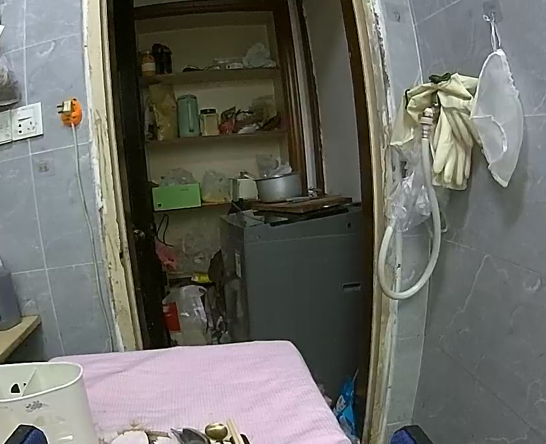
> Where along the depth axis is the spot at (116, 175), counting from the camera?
roughly 95.3 centimeters
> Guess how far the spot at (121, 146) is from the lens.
roughly 102.9 centimeters
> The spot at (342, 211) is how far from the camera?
roughly 146.8 centimeters
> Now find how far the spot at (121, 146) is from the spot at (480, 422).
roughly 115.7 centimeters
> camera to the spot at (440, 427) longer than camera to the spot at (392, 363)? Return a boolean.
false
